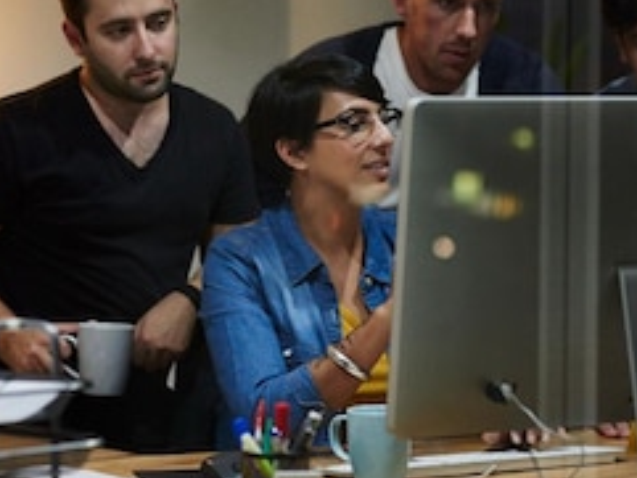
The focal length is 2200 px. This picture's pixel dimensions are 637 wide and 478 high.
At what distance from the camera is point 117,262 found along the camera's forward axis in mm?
3466

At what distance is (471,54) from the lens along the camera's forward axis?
2865 millimetres

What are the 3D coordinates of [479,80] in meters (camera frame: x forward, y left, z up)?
(2.55, -0.19, 0.18)

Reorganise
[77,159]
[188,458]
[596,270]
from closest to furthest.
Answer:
[596,270] < [188,458] < [77,159]

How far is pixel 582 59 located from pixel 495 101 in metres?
0.14

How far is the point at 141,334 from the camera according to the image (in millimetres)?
3057

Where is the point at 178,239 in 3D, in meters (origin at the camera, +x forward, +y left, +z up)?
(3.48, 0.22, 0.00)

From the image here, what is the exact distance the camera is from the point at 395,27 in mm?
3227

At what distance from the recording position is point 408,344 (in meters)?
2.16

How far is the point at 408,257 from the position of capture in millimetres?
2157

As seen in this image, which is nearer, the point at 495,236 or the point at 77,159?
the point at 495,236

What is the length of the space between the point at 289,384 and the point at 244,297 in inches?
5.8

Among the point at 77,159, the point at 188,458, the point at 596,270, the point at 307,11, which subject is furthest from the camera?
the point at 307,11

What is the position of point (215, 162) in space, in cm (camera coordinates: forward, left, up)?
(347, 16, 12)

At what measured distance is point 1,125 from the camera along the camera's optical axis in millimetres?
3398

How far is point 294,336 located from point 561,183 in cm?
69

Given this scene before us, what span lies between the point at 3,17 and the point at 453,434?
2.63 metres

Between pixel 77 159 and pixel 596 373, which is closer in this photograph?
pixel 596 373

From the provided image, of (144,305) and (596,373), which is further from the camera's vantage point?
(144,305)

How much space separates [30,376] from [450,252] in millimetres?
478

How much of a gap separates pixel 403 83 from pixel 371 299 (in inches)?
12.5

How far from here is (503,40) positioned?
102 inches

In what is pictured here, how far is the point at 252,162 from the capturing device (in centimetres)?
313
